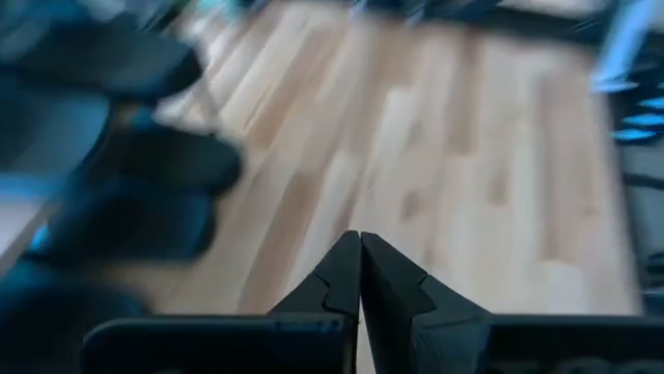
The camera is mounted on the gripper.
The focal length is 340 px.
The spot at pixel (569, 163) and the spot at pixel (412, 279): distance, in m? Tell me briefly.
Somewhere around 0.464 m.

hey which is further back, the spot at pixel (412, 279) or the spot at pixel (531, 124)
Tell me briefly.
Probably the spot at pixel (531, 124).

From the camera, how far is the spot at pixel (386, 267), in m? Answer in a sentence.
I'd estimate 0.078 m.

How far are the spot at pixel (531, 124) and the spot at pixel (493, 184) from each other, in m? Tell me briefly.
approx 0.127 m

Can you tell how far the spot at pixel (288, 206) is from the camera, in m? Answer in a sentence.
Its depth is about 0.395 m.

Distance of the spot at pixel (437, 214) relative to the spot at pixel (288, 206), in m? Tell me briefly.
Close to 0.174 m.

Are the camera and the spot at pixel (493, 184) separated by more than 0.8 m? True or false?
false

distance camera the spot at pixel (437, 214)
Answer in m. Tell me briefly.
Looks like 0.392 m.

